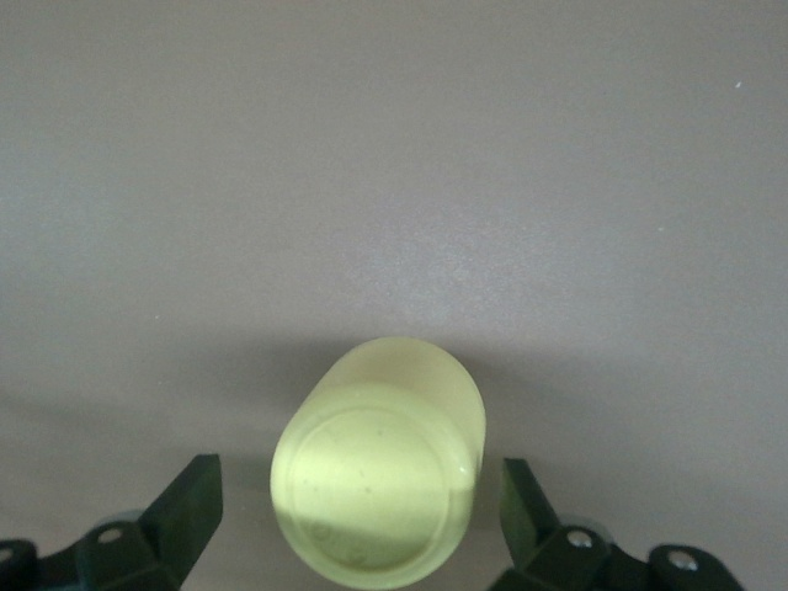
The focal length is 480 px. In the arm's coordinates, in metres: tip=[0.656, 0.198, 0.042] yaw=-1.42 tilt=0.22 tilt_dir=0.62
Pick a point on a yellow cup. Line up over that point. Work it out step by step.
Yellow cup: pixel (376, 468)
Where the gripper would land: (365, 470)
Offset right in the image ≈ 0.010 m
Offset up in the image ≈ 0.012 m
Image right, in the arm's axes = (cos(yaw), sin(yaw)) = (cos(-1.42), sin(-1.42)) = (0.150, -0.989)
Image up, in the arm's axes = (-sin(yaw), cos(yaw)) = (0.989, 0.150)
Move = offset right × image right + offset up × image up = 0.010 × (0.150, -0.989) + 0.012 × (0.989, 0.150) = (0.013, -0.008) m
New position = tip + move = (0.656, 0.198) + (0.013, -0.008) = (0.669, 0.190) m
Length of the move = √(0.013² + (-0.008)²) = 0.015 m
Lined up before the move (within 0.02 m)? 0.015 < 0.02, so yes
